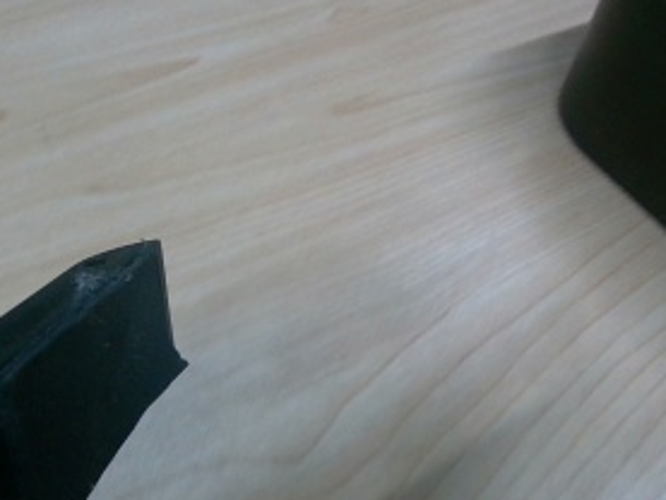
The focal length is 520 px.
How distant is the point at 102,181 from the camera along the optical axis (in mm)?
181

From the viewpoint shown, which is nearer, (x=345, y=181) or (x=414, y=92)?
(x=345, y=181)

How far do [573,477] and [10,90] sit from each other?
231 mm

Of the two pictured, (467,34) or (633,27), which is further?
(467,34)

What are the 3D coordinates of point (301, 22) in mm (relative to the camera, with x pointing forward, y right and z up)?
(238, -14, 103)

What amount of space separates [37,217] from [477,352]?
142 millimetres

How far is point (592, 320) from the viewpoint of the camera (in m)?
0.151

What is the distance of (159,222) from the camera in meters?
0.171

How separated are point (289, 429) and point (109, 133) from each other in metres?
0.127

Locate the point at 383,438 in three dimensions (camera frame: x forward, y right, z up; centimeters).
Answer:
(13.2, 1.3, -4.8)

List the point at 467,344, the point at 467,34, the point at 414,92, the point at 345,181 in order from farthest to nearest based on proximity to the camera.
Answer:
the point at 467,34
the point at 414,92
the point at 345,181
the point at 467,344

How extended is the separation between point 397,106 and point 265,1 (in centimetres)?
9.3

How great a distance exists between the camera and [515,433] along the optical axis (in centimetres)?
13.2

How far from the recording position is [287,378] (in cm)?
14.2

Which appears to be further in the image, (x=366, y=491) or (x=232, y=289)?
(x=232, y=289)

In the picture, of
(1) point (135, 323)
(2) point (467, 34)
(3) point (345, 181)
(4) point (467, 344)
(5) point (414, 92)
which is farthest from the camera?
(2) point (467, 34)

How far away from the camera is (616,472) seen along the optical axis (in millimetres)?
127

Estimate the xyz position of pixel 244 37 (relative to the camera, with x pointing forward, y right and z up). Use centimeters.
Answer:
(23.0, -3.8, 9.3)

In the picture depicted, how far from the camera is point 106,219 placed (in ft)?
0.564

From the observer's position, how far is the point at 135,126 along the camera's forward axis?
0.197m

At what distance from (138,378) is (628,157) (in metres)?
0.169

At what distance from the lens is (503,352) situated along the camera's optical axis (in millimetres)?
145

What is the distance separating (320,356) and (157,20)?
0.578ft
